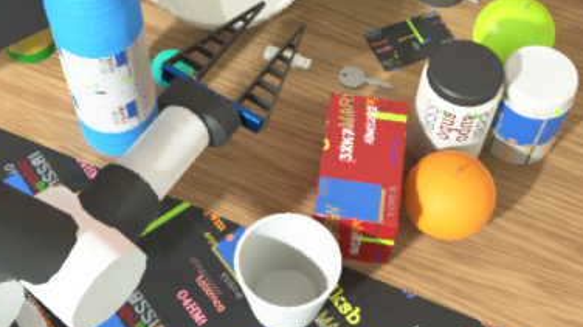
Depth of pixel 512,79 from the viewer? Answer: 78.5 cm
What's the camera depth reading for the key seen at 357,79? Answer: 90.2 cm
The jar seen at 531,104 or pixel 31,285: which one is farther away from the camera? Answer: the jar seen at 531,104
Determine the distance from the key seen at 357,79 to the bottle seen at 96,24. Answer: 30.4 cm
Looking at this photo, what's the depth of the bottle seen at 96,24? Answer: 69.1 cm
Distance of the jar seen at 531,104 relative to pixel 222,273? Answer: 30.5 cm
